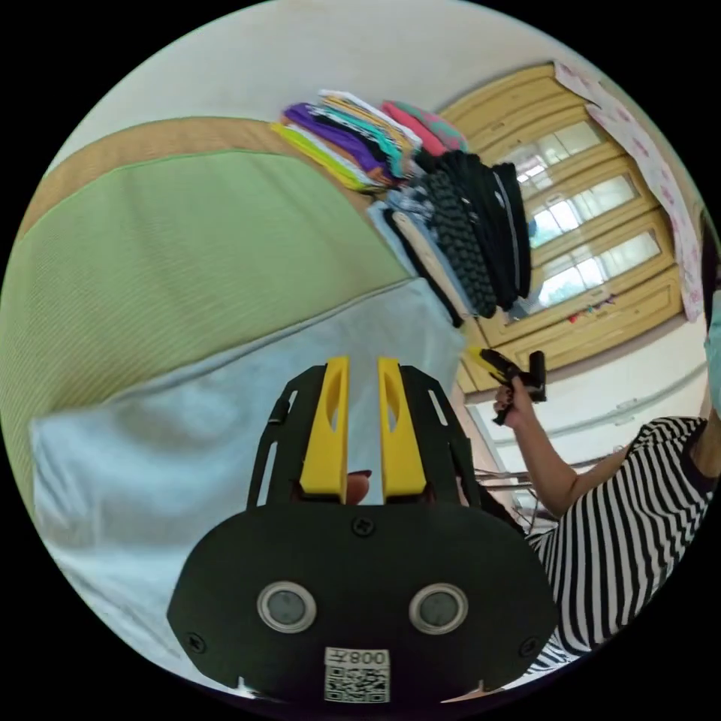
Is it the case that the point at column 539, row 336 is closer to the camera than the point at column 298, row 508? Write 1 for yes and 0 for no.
0
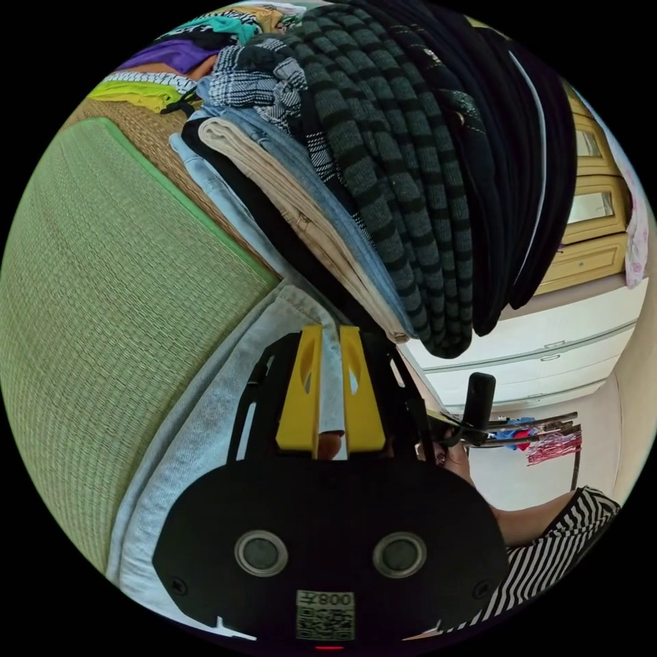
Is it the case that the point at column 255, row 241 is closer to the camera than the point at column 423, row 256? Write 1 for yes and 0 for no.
0
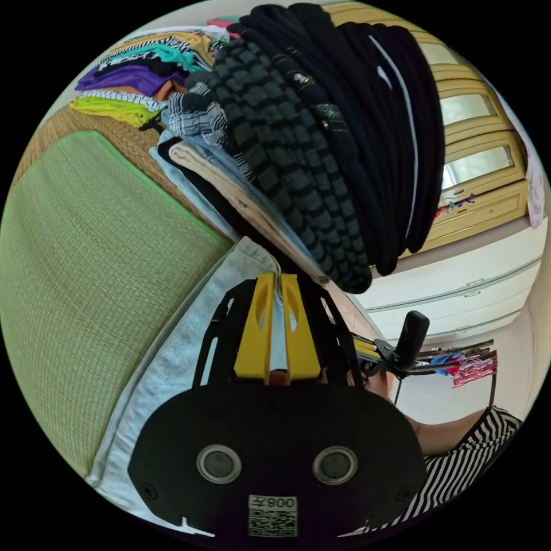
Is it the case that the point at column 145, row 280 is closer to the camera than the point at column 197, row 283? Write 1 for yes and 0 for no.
1
